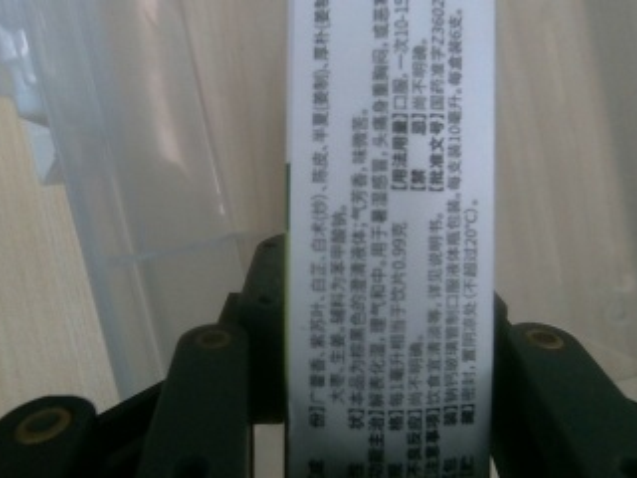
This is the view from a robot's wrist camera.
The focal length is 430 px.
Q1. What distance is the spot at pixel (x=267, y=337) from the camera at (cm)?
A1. 7.9 centimeters.

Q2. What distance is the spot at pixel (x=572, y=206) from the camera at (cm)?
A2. 17.9 centimeters.

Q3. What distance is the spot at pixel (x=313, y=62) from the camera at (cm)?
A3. 6.5 centimeters.

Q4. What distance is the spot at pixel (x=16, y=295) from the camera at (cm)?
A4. 17.9 centimeters.

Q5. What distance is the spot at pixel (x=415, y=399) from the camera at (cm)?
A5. 6.7 centimeters.

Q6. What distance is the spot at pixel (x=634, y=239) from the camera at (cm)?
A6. 18.1 centimeters.

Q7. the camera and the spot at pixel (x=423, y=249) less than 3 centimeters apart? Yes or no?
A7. No.

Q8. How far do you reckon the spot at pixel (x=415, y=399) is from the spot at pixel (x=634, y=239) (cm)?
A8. 16.4 centimeters.

